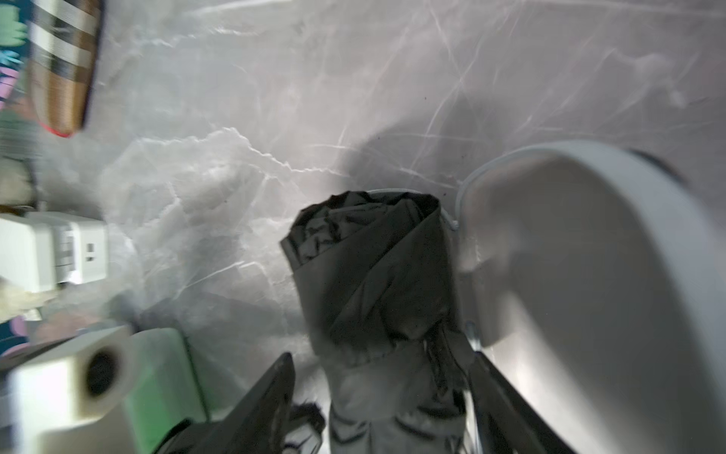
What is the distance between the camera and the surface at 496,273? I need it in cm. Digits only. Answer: 14
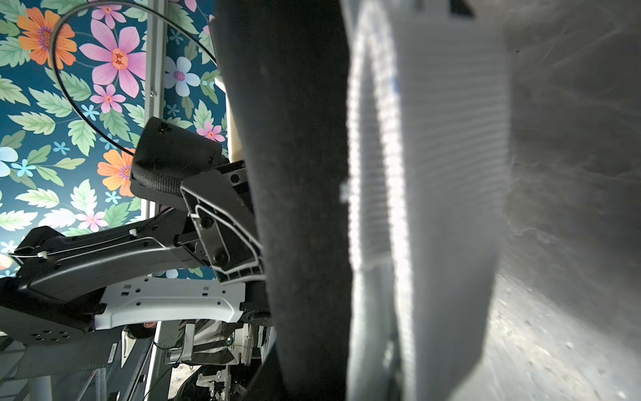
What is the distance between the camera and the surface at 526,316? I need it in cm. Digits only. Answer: 15
